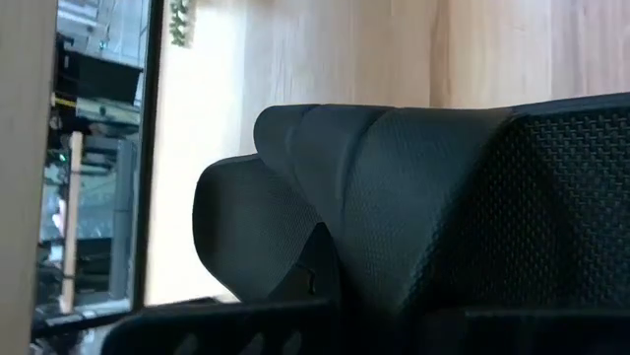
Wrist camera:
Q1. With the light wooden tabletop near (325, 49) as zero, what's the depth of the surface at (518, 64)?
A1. -92 millimetres

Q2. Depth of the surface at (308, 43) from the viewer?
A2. 234 millimetres

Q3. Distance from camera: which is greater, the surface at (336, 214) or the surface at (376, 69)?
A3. the surface at (376, 69)

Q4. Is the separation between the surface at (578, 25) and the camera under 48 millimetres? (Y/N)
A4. N

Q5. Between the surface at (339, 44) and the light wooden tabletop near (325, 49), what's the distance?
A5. 13 millimetres

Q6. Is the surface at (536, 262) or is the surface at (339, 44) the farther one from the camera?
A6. the surface at (339, 44)

